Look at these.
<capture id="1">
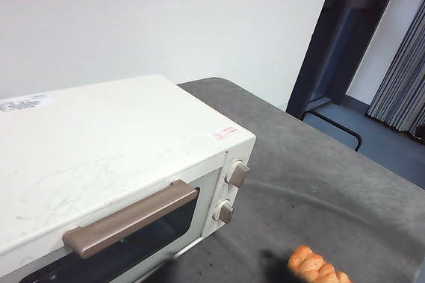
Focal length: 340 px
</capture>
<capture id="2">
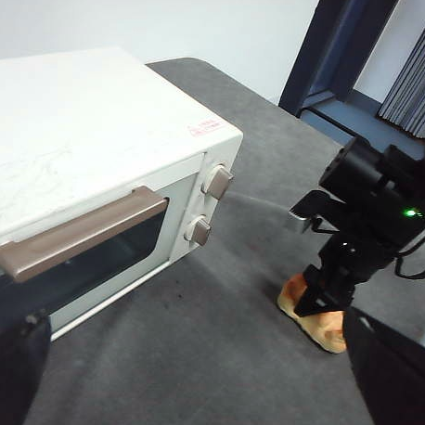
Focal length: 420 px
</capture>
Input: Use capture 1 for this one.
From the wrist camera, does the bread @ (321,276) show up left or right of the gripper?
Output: Right
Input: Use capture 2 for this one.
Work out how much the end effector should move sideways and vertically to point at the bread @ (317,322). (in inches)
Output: Right by 5.6 in, down by 8.8 in
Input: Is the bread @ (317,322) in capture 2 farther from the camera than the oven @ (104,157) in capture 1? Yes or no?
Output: Yes
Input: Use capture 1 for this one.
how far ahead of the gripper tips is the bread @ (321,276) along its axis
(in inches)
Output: Approx. 12.9 in
